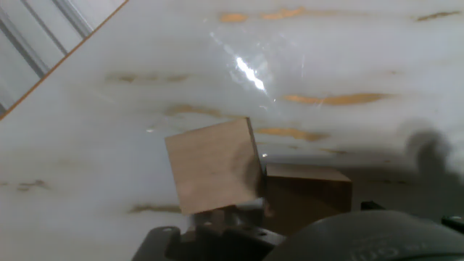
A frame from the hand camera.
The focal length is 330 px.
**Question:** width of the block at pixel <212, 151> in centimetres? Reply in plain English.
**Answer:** Somewhere near 5.2 centimetres.

